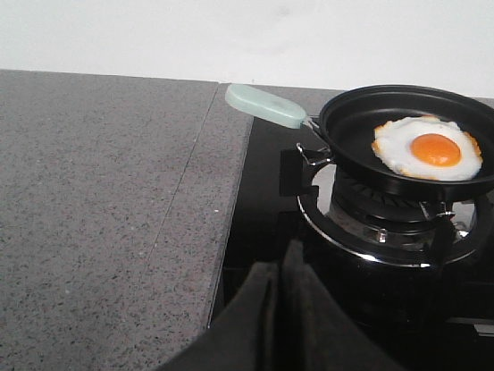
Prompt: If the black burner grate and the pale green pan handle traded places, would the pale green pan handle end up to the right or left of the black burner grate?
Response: right

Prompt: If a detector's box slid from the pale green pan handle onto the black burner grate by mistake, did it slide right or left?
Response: right

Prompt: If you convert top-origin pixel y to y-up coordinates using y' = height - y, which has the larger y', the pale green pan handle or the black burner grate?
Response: the pale green pan handle

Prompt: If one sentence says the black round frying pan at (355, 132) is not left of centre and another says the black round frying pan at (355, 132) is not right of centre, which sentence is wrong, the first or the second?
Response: the second

